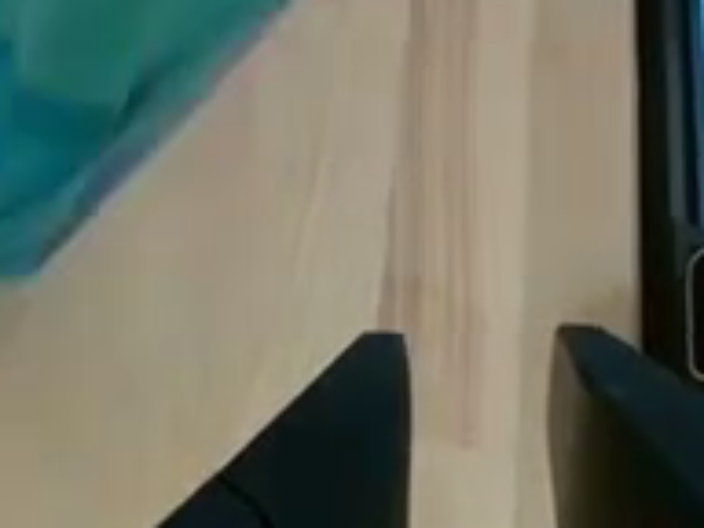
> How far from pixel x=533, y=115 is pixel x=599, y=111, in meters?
Close to 0.030 m.
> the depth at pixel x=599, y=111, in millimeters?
Roughly 401 mm.
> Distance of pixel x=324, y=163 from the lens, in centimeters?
It's roughly 33.4 cm from the lens.
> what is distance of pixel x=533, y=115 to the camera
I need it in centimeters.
It's about 38.5 cm away.
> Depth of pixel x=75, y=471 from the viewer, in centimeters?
The camera is 26.9 cm from pixel x=75, y=471.
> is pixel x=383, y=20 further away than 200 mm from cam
Yes.
